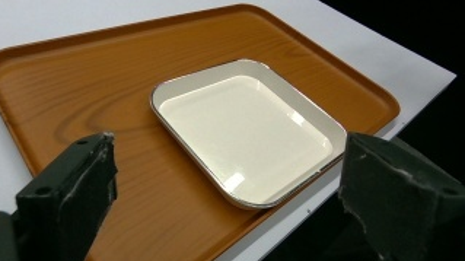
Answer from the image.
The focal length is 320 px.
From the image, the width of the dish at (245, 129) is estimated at 15 centimeters.
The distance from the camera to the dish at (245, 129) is 31 centimeters.
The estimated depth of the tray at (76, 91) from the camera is 30 centimeters.
